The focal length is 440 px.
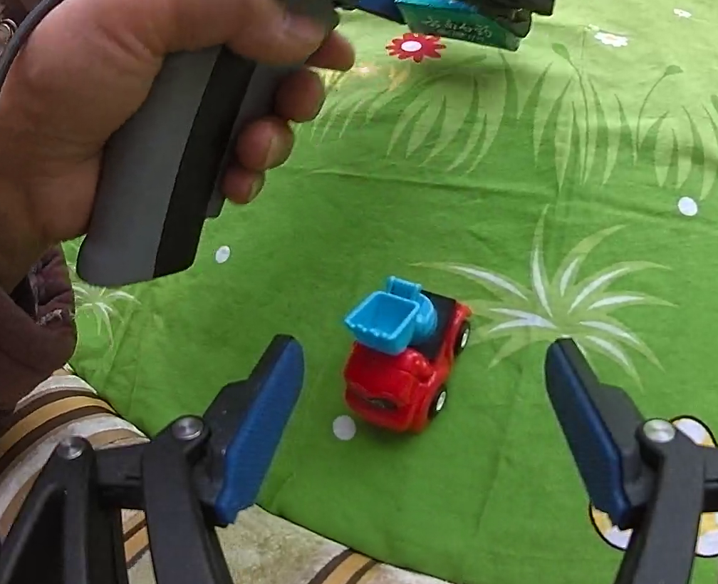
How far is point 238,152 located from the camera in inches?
5.16

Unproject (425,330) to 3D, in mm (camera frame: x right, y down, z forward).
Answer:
(22, 13, 147)

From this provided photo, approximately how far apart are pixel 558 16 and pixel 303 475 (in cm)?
29.7

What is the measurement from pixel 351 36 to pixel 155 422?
0.27 m

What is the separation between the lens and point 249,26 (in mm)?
93

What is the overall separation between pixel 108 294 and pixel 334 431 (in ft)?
0.55

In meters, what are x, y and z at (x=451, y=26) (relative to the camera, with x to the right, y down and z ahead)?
(0.048, -0.147, 0.207)

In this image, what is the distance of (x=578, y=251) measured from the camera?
165 millimetres

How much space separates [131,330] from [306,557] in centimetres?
15.5

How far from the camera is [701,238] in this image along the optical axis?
145mm

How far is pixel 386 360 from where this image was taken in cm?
14.3

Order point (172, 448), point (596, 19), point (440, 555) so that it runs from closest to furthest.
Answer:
1. point (172, 448)
2. point (440, 555)
3. point (596, 19)

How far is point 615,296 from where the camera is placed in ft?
0.50

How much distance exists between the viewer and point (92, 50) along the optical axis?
0.08 metres

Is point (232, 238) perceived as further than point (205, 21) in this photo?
Yes

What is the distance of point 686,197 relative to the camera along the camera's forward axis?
6.03 inches

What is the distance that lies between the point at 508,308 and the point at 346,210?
0.09m

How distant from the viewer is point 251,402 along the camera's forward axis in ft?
0.31

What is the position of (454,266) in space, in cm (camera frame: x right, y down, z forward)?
(4.0, -1.1, 18.2)

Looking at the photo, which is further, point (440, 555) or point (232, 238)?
point (232, 238)

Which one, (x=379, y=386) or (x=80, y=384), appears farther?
(x=80, y=384)

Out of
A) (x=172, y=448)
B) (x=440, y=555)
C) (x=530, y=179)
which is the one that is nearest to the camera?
(x=172, y=448)

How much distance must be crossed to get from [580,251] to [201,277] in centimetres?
18.6
